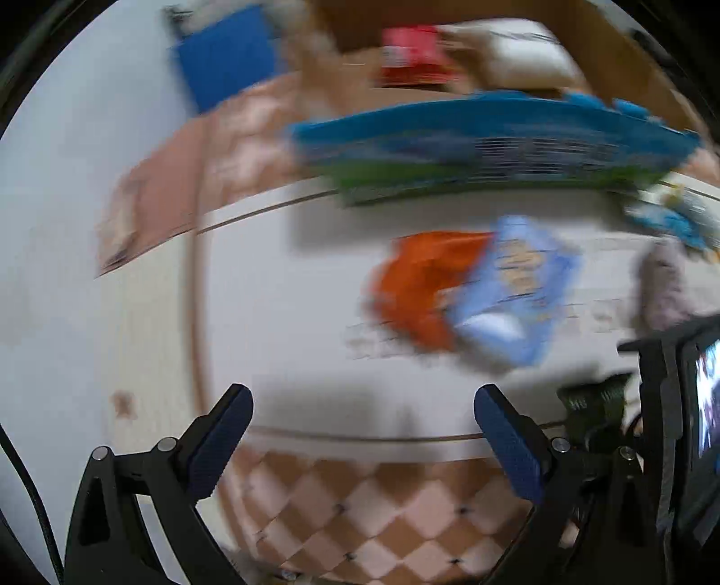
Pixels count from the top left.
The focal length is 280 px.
Query: Length of the straight line joining the light blue packet at pixel (518, 288) and the orange packet at pixel (414, 288)? (in centimeters) Roughly is fine.
Result: Somewhere around 8cm.
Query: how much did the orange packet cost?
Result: i can't tell the price of the orange packet from this photo.
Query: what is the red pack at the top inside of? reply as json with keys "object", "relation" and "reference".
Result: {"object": "red pack", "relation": "in", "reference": "open box"}
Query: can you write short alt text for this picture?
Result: a blurry view past a black gripper of colourful packets and an open box on a patterned cloth.
Query: What's the range from the camera to the point at pixel (279, 315)? (in centimeters) Roughly is fine.
Result: I'd estimate 25cm.
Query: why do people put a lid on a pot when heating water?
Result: a lid traps the heat and steam, so the water boils faster and uses less energy.
Query: Compute the depth of the light blue packet at pixel (518, 288) in camera coordinates. (in centimeters) Roughly is fine.
Result: 18cm or so.
Query: Please compute the straight-line distance between the point at pixel (279, 315) and the point at (344, 480). (in centimeters) Roughly is fine.
Result: Looks like 17cm.
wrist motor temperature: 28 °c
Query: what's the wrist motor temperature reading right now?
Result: 28 °c
